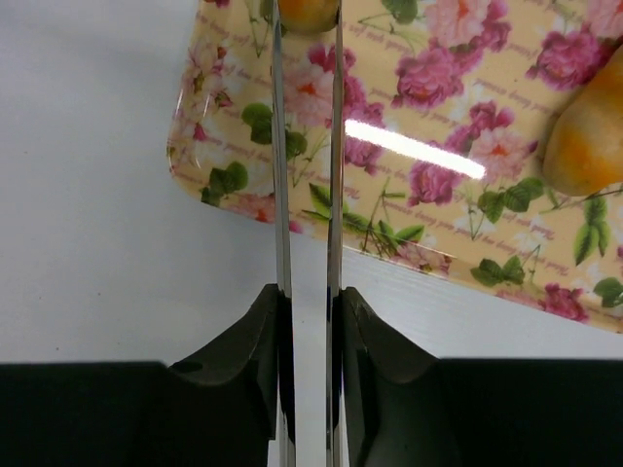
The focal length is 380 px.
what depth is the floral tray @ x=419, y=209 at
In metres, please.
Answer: about 0.215 m
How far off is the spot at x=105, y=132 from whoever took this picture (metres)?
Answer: about 0.199 m
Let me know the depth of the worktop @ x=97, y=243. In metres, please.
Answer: about 0.215 m
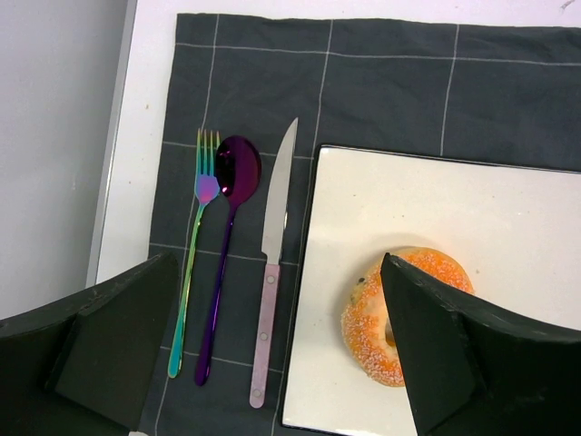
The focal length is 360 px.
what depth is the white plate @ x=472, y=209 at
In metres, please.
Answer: about 0.259 m
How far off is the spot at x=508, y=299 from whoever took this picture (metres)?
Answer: about 0.253 m
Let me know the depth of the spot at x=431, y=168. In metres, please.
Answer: about 0.264 m
